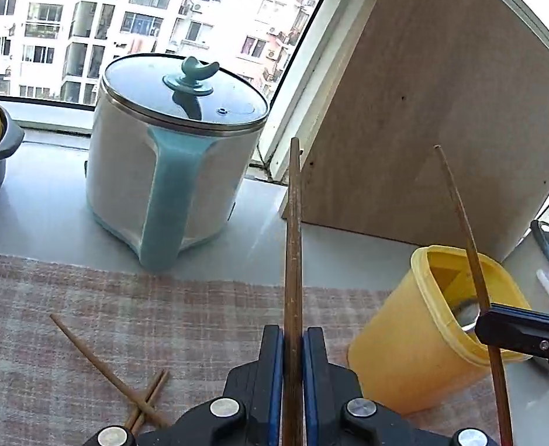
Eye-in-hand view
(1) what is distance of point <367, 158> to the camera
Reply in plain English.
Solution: I'd say 45.7 cm.
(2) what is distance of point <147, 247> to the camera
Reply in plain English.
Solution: I'd say 28.0 cm.
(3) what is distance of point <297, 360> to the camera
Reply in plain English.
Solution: I'd say 10.9 cm.
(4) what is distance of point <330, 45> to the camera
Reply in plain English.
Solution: I'd say 41.9 cm.
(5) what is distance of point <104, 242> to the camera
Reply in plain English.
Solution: I'd say 33.6 cm.
